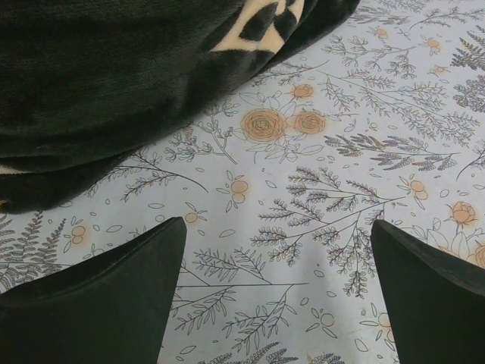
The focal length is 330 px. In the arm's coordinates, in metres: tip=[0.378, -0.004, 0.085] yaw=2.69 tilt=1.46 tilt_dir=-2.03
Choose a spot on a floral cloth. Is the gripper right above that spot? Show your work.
Floral cloth: pixel (424, 125)
Spot straight below the gripper: (276, 279)
Error right in the image ≈ 0.130 m
Error up in the image ≈ 0.139 m
Image right, in the arm's axes = (cos(yaw), sin(yaw)) = (cos(2.69), sin(2.69)) = (-0.900, 0.436)
Image up, in the arm's axes = (-sin(yaw), cos(yaw)) = (-0.436, -0.900)
Move = error right × image right + error up × image up = 0.130 × (-0.900, 0.436) + 0.139 × (-0.436, -0.900) = (-0.178, -0.068) m
New position = tip + move = (0.378, -0.004) + (-0.178, -0.068) = (0.200, -0.072) m
Distance to move = √((-0.178)² + (-0.068)²) = 0.191 m
Lined up (within 0.02 m)? 0.191 ≥ 0.02, so no
